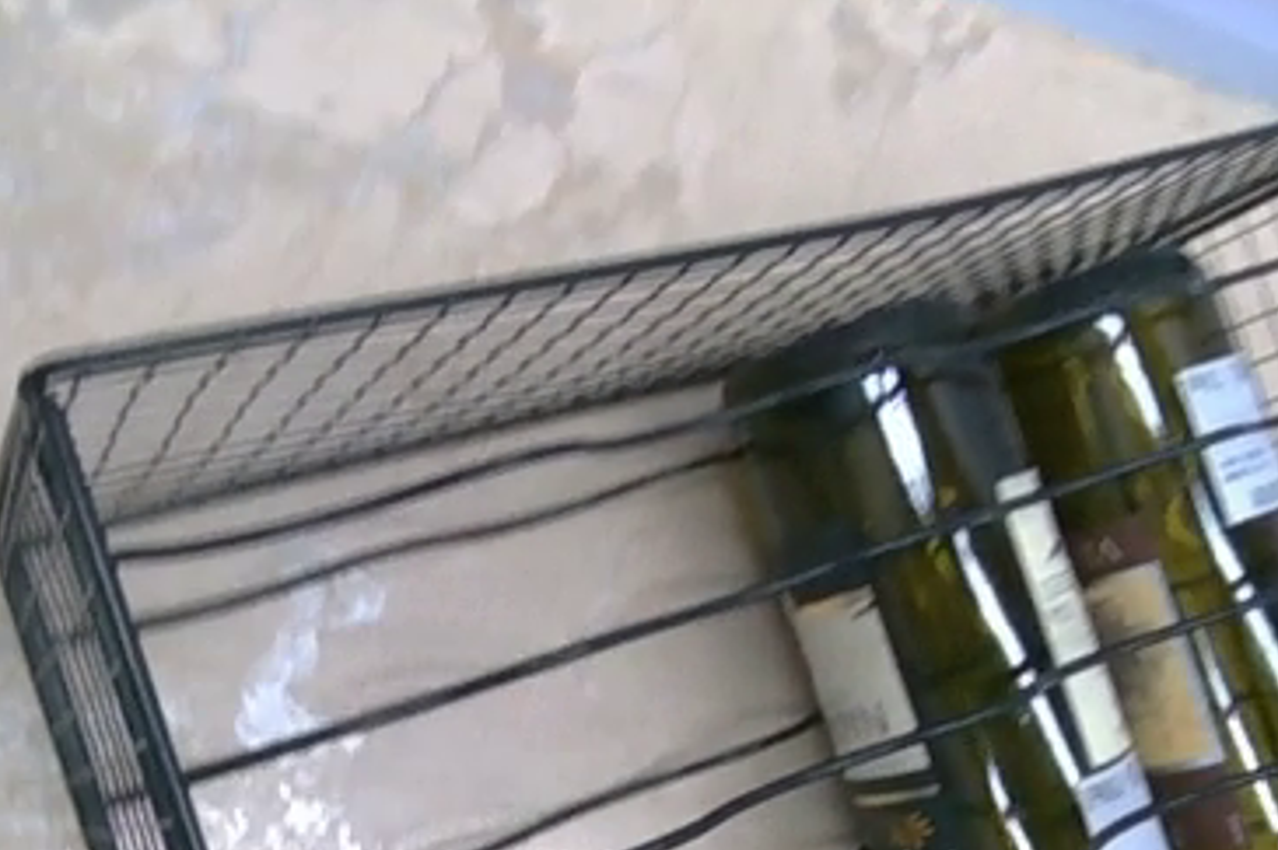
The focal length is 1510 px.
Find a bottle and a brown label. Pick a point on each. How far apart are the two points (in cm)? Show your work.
Bottle: pixel (884, 449), depth ≈ 38.8 cm
Brown label: pixel (1160, 694), depth ≈ 42.8 cm
Offset in the image plane ≈ 11.0 cm
Depth offset = 42.8 - 38.8 = 4.0 cm
Straight-line distance = √(offset in the image plane² + depth offset²) = √(11.0² + 4.0²) = 11.7 cm
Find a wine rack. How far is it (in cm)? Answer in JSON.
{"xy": [533, 477], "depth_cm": 43.0}
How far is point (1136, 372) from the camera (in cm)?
42.6
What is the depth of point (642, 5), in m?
0.471
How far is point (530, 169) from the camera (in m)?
0.445
